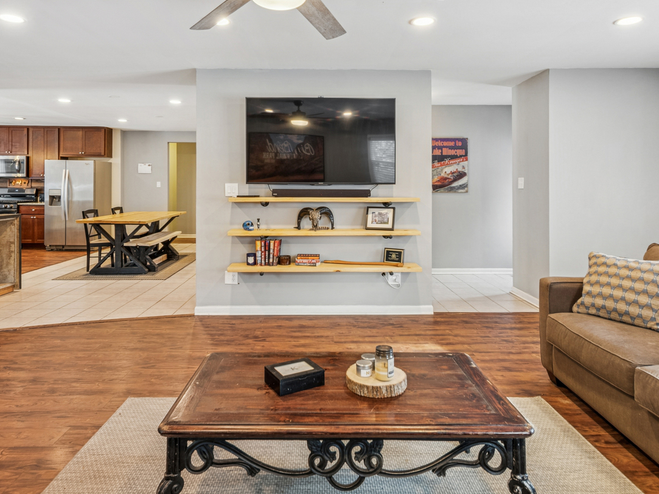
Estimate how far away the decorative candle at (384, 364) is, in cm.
154.0
